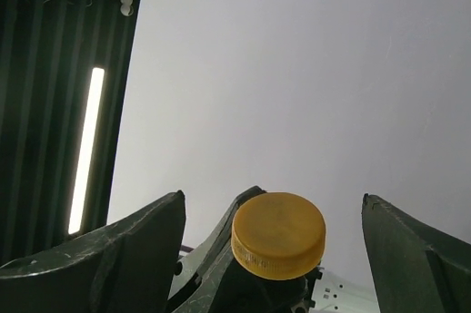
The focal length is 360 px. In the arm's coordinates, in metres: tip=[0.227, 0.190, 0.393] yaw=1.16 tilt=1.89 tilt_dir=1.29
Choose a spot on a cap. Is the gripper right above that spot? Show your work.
Cap: at (277, 228)
Spot straight below the gripper: (271, 198)
Offset right in the picture ~ -0.012 m
Offset up in the picture ~ -0.001 m
Picture right, in the arm's axes = (cos(yaw), sin(yaw)) = (cos(1.16), sin(1.16)) = (0.399, 0.917)
Picture up, in the arm's axes = (-sin(yaw), cos(yaw)) = (-0.917, 0.399)
Move = offset right * picture right + offset up * picture up = -0.012 * (0.399, 0.917) + (-0.001) * (-0.917, 0.399) = (-0.004, -0.011) m
New position = tip + move = (0.227, 0.190) + (-0.004, -0.011) = (0.223, 0.179) m
Distance to move = sqrt((-0.004)**2 + (-0.011)**2) = 0.012 m
Lined up (within 0.02 m)? 0.012 < 0.02, so yes
